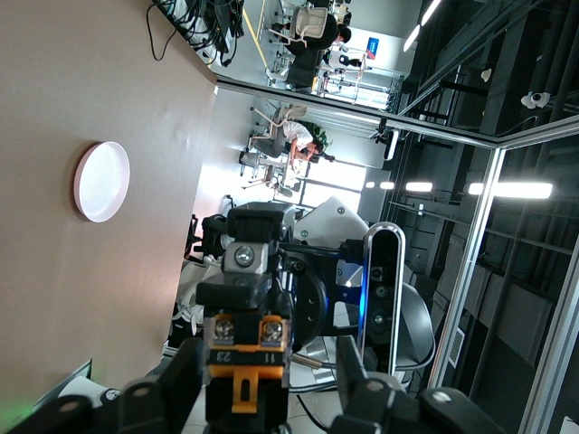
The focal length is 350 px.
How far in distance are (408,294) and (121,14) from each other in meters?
0.842

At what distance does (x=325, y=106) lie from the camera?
54.97 inches

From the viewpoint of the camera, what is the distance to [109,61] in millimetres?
751

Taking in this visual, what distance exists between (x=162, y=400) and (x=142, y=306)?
121.8 cm

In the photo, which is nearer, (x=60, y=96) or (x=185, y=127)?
(x=60, y=96)

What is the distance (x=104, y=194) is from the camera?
82.6 cm

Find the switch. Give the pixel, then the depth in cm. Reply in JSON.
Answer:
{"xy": [243, 363], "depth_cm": 12.0}

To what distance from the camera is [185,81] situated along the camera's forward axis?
1163mm

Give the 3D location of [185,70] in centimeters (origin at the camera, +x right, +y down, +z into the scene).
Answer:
(-35.2, -49.7, 115.4)

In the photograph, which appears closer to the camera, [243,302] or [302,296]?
[243,302]

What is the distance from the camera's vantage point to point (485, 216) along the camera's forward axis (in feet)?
4.872

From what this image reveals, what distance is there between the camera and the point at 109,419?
10.5 cm

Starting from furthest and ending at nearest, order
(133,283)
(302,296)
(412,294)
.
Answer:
(133,283) → (412,294) → (302,296)

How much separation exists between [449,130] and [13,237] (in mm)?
1382

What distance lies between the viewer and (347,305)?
23.7 cm

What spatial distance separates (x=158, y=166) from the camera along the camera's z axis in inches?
43.51

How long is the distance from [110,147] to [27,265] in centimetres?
30.9

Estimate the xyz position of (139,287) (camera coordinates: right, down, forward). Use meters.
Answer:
(-0.505, 0.219, 1.157)
